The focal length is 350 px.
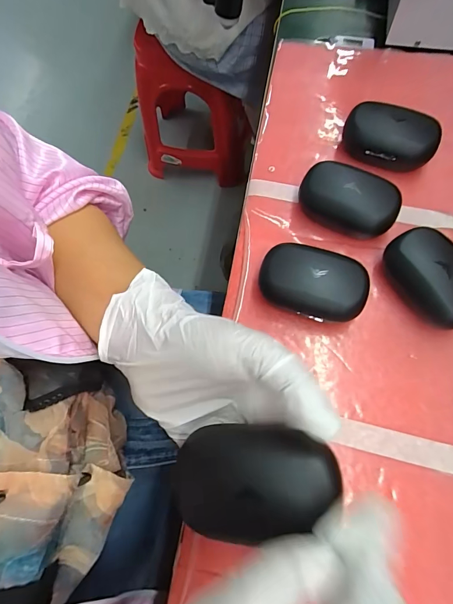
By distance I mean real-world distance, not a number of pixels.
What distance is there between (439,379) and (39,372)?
11.02 inches

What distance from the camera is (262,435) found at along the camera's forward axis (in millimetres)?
189

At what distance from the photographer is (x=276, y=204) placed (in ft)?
1.13

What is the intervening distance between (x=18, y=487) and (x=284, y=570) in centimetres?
12.8

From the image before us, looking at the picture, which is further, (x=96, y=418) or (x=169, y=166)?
(x=169, y=166)

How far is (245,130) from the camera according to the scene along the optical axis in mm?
1063

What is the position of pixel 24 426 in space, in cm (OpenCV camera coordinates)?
(-9.3, 5.7, 16.1)

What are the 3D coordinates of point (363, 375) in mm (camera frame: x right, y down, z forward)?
(109, 58, 280)

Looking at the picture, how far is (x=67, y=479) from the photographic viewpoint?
0.599ft

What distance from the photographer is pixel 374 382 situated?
0.28 metres

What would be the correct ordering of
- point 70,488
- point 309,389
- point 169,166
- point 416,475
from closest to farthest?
point 309,389 → point 70,488 → point 416,475 → point 169,166

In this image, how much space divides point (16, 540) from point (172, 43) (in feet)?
3.35

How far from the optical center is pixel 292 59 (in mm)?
422

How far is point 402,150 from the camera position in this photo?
1.071 ft

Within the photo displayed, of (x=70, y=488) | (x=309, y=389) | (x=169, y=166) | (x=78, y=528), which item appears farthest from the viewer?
(x=169, y=166)

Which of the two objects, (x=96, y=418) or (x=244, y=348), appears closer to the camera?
(x=244, y=348)

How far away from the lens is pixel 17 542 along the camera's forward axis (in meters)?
0.17

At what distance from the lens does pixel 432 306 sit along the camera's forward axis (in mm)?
275

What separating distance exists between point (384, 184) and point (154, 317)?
0.23 m

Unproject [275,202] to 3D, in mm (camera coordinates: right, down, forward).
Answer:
(47, -97, 343)

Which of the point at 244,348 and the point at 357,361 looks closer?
the point at 244,348

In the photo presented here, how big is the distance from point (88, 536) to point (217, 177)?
1210mm

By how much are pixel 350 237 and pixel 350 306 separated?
0.08 m
